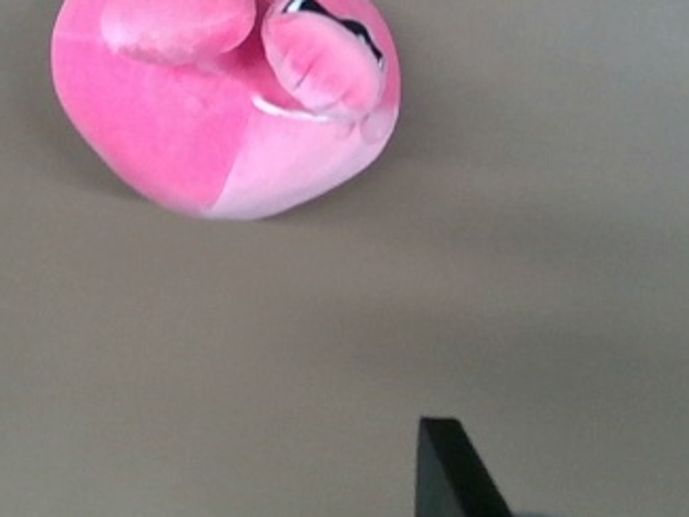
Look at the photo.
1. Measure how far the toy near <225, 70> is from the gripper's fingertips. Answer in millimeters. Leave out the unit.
213
